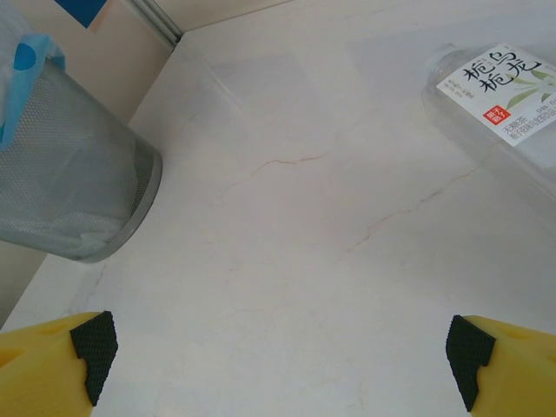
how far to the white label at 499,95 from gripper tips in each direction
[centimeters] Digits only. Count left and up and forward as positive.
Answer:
-14.4, 3.8, 16.5
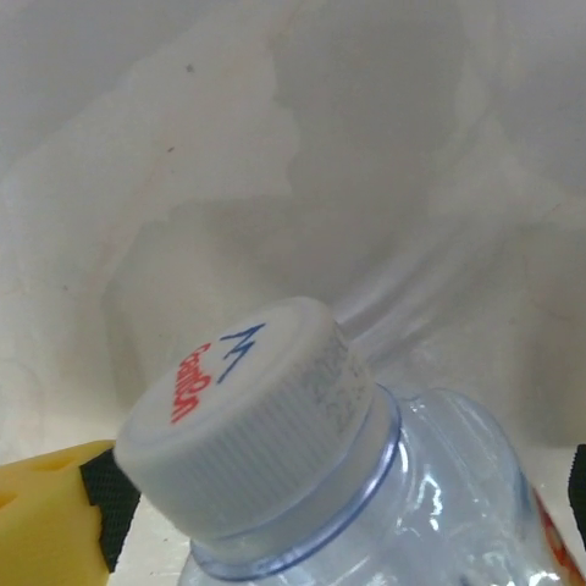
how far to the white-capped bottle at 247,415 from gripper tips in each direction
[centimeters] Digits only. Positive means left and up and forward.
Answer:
1.6, 2.5, -1.4
